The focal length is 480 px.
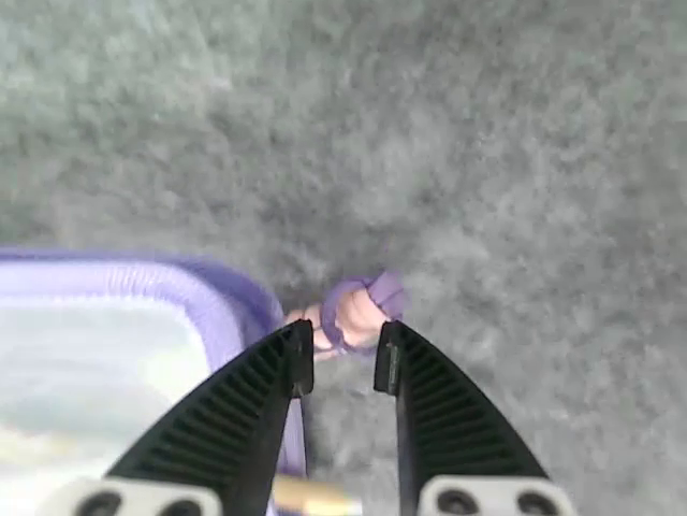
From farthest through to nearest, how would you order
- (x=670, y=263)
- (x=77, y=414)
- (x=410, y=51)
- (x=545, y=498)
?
(x=77, y=414), (x=670, y=263), (x=410, y=51), (x=545, y=498)

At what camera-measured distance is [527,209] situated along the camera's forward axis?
0.463 ft

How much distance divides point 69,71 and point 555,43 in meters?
0.13

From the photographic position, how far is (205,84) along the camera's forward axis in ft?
0.43

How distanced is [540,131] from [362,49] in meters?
0.05

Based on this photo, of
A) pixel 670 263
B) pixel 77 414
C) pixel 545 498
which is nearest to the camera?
pixel 545 498

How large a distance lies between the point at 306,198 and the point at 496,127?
5.7 centimetres

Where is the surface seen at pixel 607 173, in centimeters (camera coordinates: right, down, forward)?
(7.1, -2.4, 13.6)

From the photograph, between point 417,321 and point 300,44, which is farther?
point 417,321

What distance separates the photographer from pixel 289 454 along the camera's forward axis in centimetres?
17.7

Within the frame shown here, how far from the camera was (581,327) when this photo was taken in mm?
156

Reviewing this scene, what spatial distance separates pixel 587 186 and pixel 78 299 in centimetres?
15.9

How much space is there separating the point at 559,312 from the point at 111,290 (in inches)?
5.61

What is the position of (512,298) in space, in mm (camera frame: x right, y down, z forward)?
(50, 12, 153)

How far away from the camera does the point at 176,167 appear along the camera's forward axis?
5.51 inches

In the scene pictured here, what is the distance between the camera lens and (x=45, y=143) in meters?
0.14

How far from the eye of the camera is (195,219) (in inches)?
5.75

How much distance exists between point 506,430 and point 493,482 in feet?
0.05

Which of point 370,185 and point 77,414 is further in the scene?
point 77,414

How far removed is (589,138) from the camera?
13.3 cm

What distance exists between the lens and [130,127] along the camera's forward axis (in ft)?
0.45

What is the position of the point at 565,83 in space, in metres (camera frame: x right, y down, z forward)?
(0.055, -0.046, 0.128)

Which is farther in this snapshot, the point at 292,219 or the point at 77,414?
the point at 77,414
